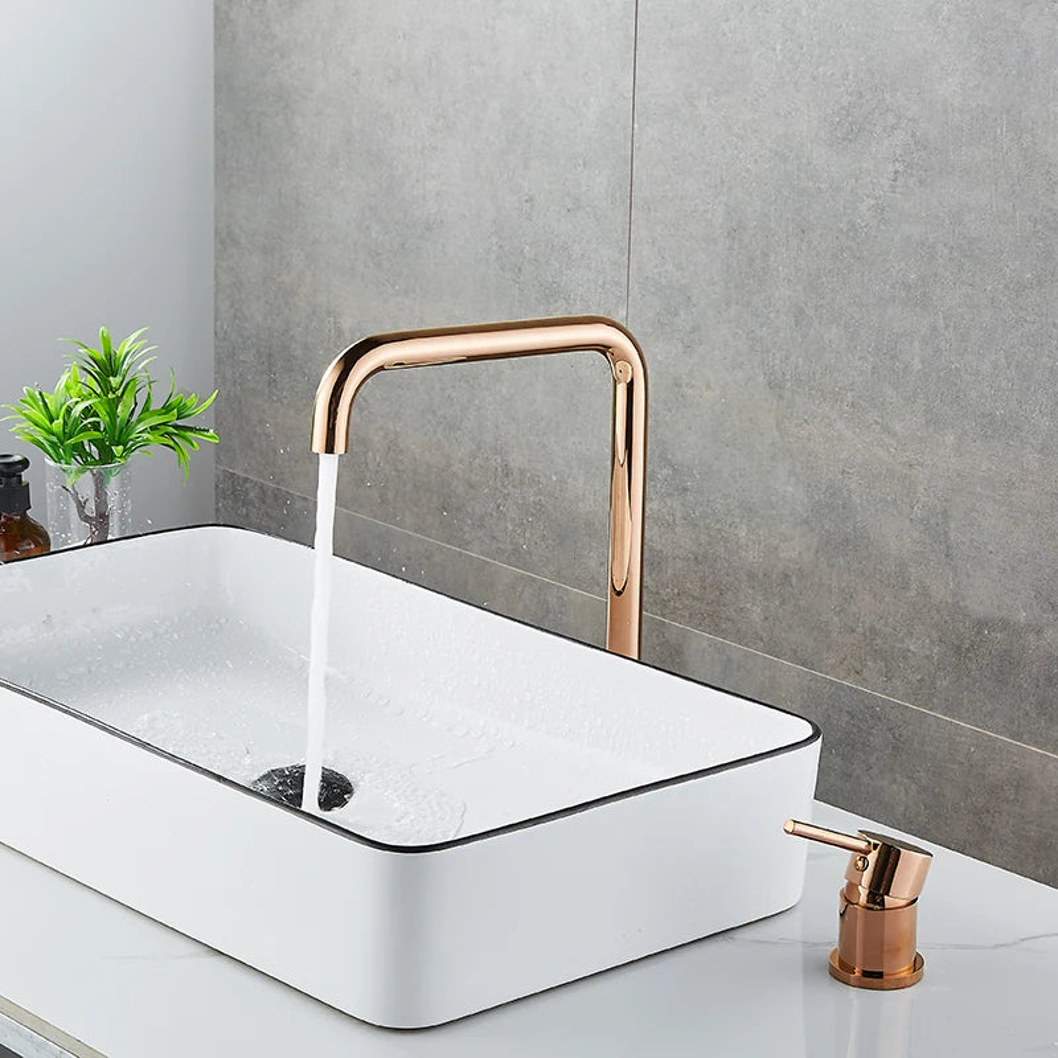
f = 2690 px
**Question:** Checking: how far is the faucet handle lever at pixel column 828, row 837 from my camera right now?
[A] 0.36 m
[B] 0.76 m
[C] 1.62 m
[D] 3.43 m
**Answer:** C

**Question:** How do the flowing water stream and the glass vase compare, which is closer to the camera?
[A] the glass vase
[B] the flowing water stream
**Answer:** B

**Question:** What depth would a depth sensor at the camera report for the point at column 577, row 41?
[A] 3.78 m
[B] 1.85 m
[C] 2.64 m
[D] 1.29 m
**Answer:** C

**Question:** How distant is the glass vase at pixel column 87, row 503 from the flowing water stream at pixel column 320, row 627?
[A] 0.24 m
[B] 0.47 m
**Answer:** B

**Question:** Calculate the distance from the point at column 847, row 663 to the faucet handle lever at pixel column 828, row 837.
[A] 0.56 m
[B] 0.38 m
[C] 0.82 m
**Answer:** C

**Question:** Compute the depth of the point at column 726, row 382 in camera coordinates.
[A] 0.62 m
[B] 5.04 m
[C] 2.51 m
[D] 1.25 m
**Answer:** C

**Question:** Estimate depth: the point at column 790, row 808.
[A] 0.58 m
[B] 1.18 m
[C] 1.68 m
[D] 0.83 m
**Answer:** C

